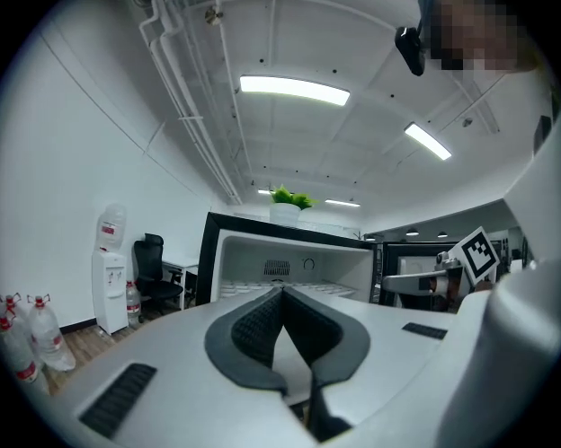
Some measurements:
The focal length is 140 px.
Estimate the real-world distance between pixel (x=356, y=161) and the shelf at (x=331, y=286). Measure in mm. About 4026 millimeters apart.
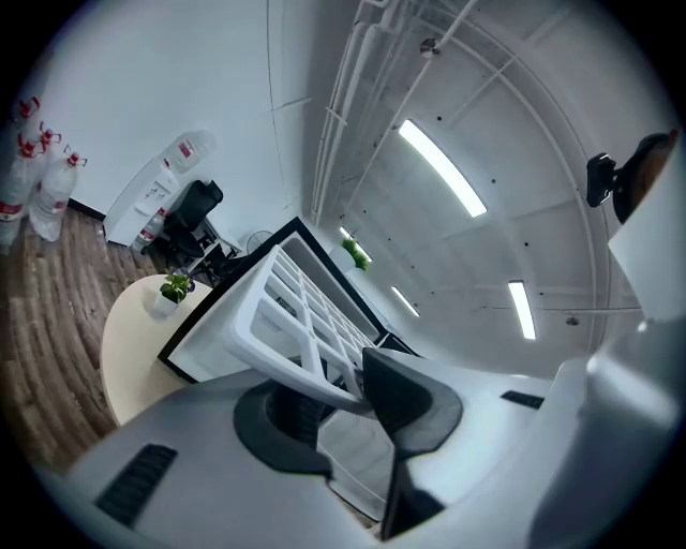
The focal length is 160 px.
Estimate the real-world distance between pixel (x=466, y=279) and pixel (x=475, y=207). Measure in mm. About 2500 millimeters apart.
